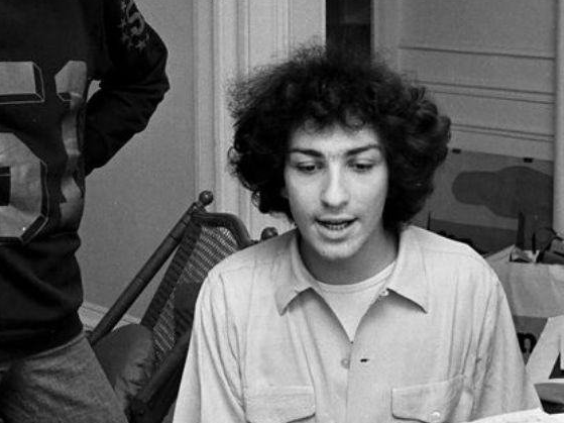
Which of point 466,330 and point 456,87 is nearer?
point 466,330

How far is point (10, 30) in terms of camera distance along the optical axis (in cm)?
165

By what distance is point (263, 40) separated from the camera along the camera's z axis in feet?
7.48

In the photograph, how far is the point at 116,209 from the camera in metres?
2.46

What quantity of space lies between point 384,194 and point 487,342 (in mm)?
235

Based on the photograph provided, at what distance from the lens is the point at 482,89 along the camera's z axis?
13.0 feet

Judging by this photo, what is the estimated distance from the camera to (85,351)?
1844 millimetres

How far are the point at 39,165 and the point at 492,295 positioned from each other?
0.59 m

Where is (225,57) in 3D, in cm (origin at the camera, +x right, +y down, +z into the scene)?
(-9, -25, 230)

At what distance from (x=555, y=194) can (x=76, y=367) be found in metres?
2.13

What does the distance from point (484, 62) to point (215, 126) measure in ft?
5.45

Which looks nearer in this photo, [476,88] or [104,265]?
[104,265]

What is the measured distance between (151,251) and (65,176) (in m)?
0.76

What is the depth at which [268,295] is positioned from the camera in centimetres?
179

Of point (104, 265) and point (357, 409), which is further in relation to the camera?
point (104, 265)

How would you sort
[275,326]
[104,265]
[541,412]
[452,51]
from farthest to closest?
[452,51]
[104,265]
[275,326]
[541,412]

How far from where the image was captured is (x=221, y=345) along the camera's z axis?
1.78 m

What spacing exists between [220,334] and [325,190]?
223 mm

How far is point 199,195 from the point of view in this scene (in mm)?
2369

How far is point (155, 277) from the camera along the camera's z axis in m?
2.47

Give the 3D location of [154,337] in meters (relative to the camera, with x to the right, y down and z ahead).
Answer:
(-0.20, 0.20, 2.28)

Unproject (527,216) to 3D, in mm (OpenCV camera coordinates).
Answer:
(645, 13, 3747)

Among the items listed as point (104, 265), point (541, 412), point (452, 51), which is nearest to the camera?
point (541, 412)
